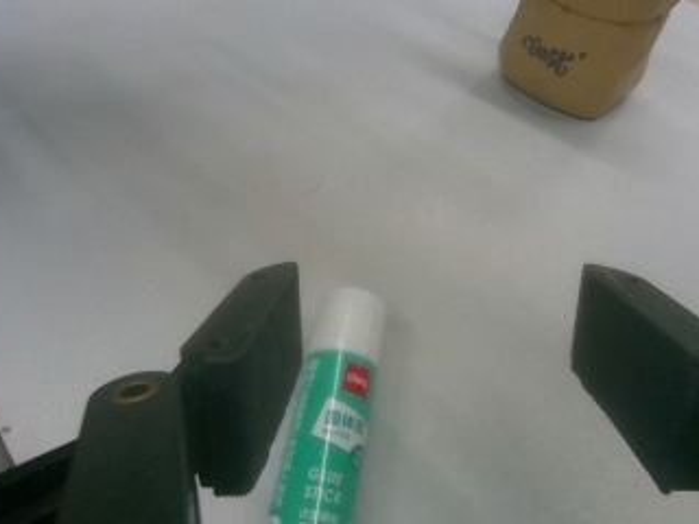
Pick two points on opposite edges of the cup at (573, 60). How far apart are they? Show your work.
True size ~ 8.0 cm
Edge pixels: (501, 60), (647, 60)
Size in pixels = 647 - 501 = 146 px
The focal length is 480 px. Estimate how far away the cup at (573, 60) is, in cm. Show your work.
Depth = focal length * true size / size in pixels = 480 * 8.0 / 146 = 26.3 cm
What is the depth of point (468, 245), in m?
0.219
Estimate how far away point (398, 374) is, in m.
0.181
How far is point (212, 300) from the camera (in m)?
0.199
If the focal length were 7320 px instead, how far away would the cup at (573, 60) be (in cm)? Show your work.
Depth = focal length * true size / size in pixels = 7320 * 8.0 / 146 = 401.1 cm
